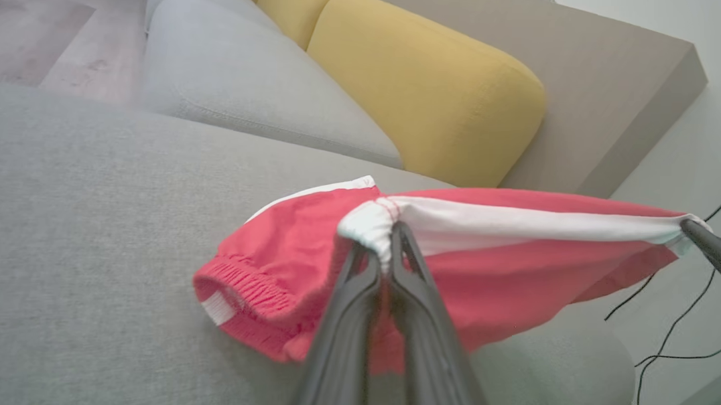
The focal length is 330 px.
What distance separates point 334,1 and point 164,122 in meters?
1.365

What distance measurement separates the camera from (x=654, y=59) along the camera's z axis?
0.731 metres

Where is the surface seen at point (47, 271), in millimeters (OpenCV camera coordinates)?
(-180, 40, 193)

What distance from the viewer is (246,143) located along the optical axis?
431 mm

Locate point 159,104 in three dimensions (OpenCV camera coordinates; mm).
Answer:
(-355, -175, 598)

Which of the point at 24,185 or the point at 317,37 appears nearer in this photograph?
the point at 24,185

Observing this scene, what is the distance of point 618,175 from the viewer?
0.900 m

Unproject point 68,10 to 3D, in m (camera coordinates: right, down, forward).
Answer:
(-1.401, -0.925, 1.588)

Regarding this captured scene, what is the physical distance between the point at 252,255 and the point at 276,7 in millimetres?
2250

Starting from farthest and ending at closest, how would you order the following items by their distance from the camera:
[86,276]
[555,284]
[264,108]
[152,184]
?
[264,108]
[152,184]
[86,276]
[555,284]

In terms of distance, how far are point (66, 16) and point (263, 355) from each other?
81.23 inches

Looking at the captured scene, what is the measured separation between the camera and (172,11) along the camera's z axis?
3.465 ft

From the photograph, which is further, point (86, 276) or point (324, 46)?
point (324, 46)

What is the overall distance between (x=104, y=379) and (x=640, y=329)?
1.217 metres

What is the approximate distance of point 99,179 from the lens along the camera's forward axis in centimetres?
26.5

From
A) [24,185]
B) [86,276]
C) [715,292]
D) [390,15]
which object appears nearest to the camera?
[86,276]

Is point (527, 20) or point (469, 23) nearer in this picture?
point (527, 20)

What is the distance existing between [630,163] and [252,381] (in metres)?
1.115

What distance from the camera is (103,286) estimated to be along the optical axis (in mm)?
200

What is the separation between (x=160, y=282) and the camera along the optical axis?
0.218 metres

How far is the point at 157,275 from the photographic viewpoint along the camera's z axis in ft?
0.723

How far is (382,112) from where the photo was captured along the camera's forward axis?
1.042 meters

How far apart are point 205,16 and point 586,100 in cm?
117.3
